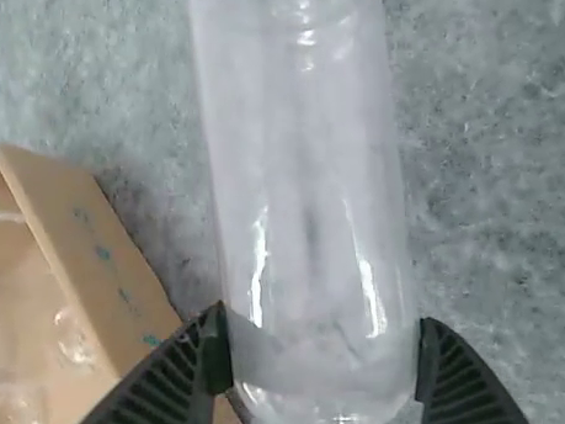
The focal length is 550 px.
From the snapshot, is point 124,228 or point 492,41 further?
point 124,228

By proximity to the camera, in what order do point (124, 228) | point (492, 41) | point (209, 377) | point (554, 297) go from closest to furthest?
1. point (209, 377)
2. point (554, 297)
3. point (492, 41)
4. point (124, 228)

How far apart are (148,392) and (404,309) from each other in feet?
0.196

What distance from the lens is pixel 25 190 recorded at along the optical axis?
0.247m

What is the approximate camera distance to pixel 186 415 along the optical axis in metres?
0.101

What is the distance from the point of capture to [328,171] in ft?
0.422

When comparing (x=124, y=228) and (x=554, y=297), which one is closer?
(x=554, y=297)

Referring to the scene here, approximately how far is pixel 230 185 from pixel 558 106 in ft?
0.436

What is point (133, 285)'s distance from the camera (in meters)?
0.252

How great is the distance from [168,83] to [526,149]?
0.594ft

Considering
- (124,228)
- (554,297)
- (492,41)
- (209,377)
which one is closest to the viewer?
(209,377)

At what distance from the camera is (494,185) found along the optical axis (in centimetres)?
20.4

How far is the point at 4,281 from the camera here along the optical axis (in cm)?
32.7

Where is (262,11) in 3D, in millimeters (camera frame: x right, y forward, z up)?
(-4, 133, 46)

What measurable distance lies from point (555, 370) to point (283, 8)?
0.146 m

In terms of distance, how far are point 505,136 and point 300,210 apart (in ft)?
0.376

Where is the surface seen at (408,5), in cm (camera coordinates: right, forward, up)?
(5.3, 23.5, 8.6)

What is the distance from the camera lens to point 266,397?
0.410 feet

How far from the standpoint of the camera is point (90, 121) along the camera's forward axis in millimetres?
320

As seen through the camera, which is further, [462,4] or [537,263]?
[462,4]

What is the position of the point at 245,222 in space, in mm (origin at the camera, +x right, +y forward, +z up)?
(-9, 132, -3)

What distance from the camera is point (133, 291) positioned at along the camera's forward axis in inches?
9.78

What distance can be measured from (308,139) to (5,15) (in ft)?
1.074
